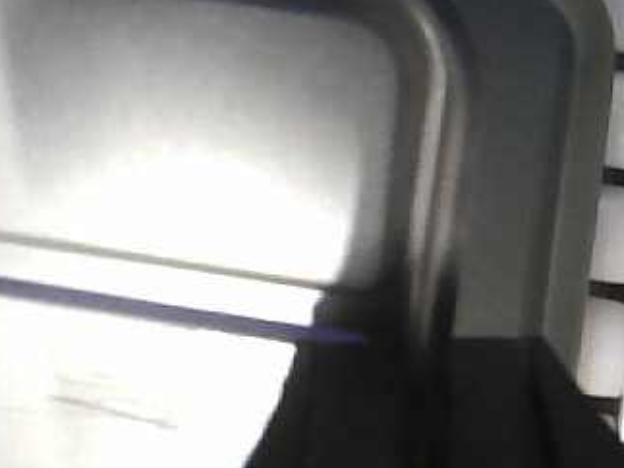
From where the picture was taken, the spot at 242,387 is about 13.4 centimeters away.
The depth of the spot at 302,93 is 12.2 centimeters.
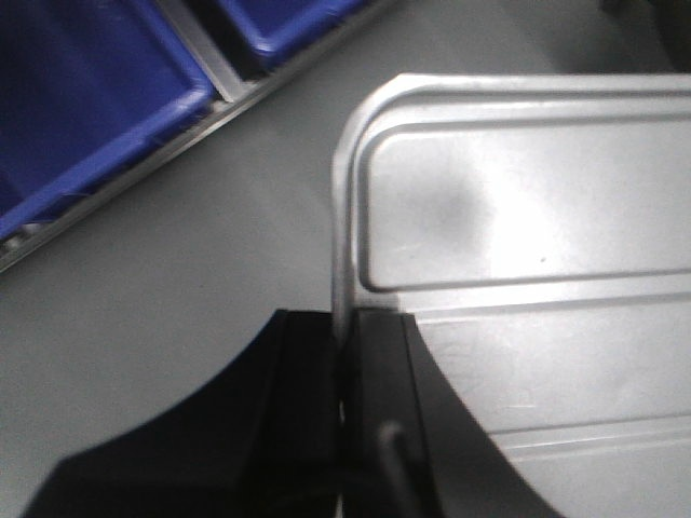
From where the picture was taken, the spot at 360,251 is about 13.0 centimeters away.
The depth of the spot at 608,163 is 13.7 centimeters.
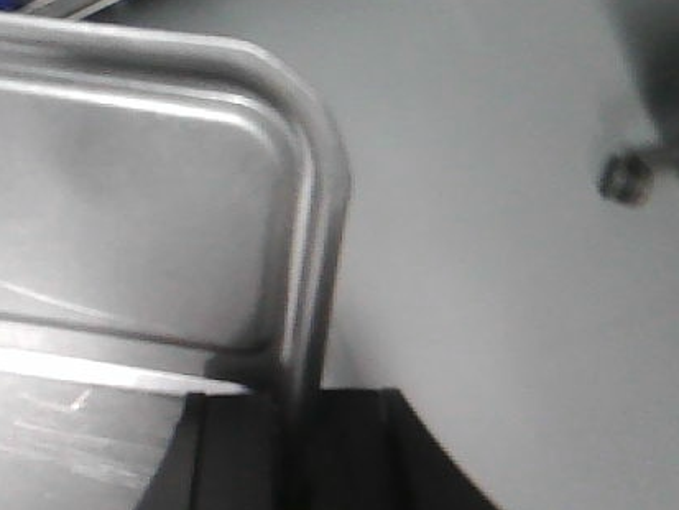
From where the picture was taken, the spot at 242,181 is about 13.0 centimeters away.
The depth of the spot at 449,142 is 104.9 centimeters.
